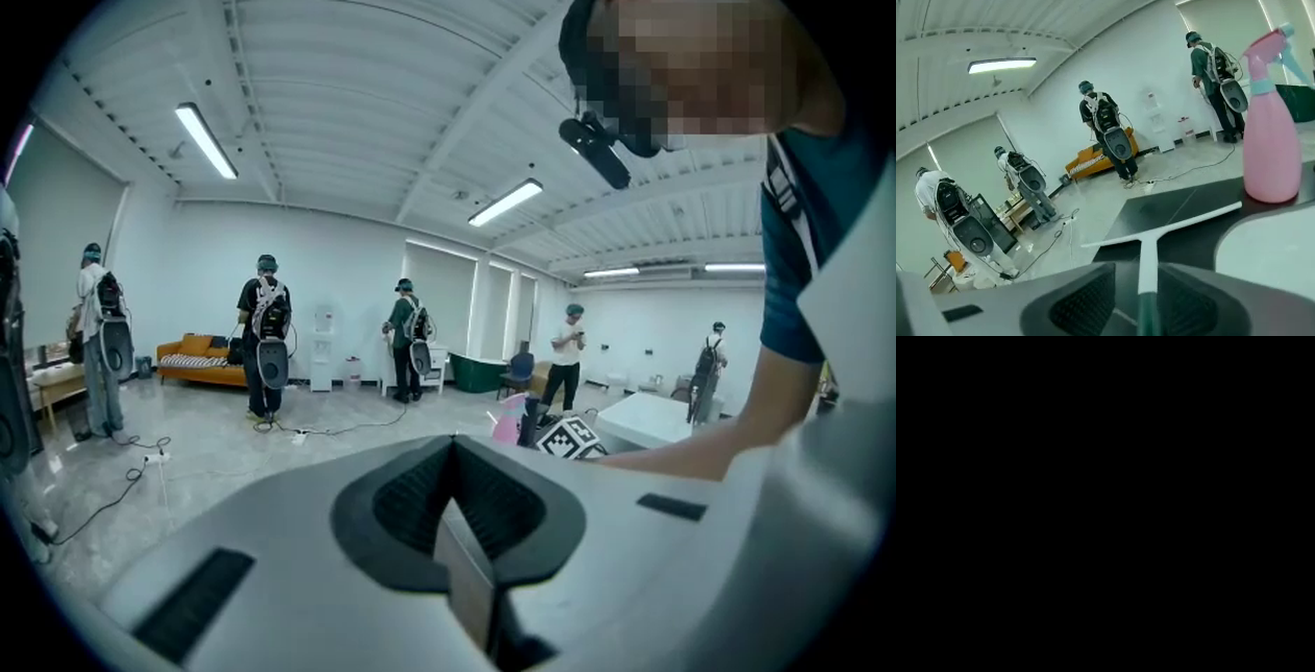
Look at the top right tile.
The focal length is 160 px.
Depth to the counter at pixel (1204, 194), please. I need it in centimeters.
Approximately 20.9 cm
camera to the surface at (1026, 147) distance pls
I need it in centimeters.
Approximately 371.1 cm
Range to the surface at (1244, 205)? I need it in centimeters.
Approximately 14.7 cm
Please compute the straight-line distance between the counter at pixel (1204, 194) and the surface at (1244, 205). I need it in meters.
Approximately 0.066 m
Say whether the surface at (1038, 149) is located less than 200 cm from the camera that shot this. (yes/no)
No
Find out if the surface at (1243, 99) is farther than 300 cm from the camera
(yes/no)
No
